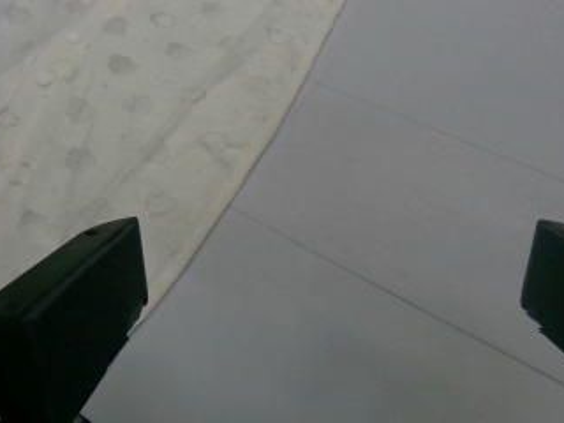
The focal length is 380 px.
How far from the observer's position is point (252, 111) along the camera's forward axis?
21.6 centimetres

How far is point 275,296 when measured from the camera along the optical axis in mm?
172

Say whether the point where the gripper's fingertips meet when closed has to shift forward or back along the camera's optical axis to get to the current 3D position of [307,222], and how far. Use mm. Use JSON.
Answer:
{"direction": "forward", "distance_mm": 74}

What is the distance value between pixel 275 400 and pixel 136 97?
7.13 inches

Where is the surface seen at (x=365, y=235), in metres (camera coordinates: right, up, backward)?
(0.040, -0.011, -0.180)

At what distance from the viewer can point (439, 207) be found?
0.599 ft

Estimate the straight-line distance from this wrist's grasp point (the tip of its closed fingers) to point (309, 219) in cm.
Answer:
7.5

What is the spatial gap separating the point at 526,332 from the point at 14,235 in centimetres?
23.9

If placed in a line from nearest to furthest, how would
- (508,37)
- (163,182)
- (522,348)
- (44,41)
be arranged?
1. (522,348)
2. (163,182)
3. (508,37)
4. (44,41)

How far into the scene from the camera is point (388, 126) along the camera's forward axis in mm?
206

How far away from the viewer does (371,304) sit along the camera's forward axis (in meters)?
0.166

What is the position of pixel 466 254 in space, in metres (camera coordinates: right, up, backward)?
(0.084, -0.020, -0.172)

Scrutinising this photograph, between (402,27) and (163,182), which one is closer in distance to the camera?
(163,182)

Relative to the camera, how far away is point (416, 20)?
0.781 feet

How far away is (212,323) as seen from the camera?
0.170 m

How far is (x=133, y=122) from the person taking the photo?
0.220m

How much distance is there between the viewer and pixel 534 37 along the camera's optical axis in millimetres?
223

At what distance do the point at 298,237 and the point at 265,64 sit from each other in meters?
0.113

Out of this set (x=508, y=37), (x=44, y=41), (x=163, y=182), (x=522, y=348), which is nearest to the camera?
(x=522, y=348)

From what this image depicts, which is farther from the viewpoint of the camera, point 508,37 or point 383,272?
point 508,37

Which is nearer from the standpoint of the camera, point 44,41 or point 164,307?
point 164,307

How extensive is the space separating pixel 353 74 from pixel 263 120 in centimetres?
6.1

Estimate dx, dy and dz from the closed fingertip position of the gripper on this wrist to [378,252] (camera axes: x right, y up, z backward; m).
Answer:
(0.031, -0.013, -0.064)

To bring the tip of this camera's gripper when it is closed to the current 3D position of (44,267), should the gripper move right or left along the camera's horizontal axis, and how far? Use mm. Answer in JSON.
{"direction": "left", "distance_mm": 56}

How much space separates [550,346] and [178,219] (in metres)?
0.173

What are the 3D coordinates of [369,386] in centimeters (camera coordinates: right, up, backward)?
(3.5, -7.1, -15.3)

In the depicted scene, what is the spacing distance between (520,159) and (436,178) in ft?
0.149
